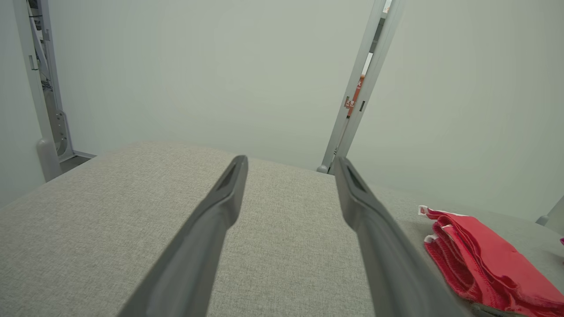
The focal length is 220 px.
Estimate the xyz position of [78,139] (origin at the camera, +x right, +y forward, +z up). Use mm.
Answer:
(-792, 799, 46)

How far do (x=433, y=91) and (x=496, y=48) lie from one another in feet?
0.68

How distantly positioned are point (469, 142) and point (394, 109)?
30.3cm

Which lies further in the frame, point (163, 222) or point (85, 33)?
point (85, 33)

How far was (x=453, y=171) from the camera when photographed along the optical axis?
77.1cm

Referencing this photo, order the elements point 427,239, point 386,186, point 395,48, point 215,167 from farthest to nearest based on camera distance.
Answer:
point 386,186 → point 395,48 → point 215,167 → point 427,239

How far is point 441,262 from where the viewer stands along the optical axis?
27.9cm

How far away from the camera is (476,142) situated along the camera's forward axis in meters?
0.72

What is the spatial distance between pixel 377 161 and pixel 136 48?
0.89 m

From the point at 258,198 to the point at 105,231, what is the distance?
19.2cm

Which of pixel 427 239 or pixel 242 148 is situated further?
pixel 242 148

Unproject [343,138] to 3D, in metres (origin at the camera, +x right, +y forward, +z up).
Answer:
(0.211, 0.748, 0.045)

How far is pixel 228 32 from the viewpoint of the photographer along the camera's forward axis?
0.63m

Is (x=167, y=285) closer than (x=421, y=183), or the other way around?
(x=167, y=285)

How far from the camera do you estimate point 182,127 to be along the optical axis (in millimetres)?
763

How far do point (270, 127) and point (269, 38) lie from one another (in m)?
0.28

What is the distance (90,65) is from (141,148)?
1.731ft

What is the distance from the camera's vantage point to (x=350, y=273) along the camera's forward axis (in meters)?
0.25

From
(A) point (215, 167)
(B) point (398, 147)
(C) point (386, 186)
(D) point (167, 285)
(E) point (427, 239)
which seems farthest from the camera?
(C) point (386, 186)

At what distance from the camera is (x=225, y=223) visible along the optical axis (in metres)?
0.08

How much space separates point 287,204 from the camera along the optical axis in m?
0.34

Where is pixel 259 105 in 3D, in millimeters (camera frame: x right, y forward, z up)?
(-75, 717, 152)

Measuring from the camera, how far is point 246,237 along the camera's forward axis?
264mm
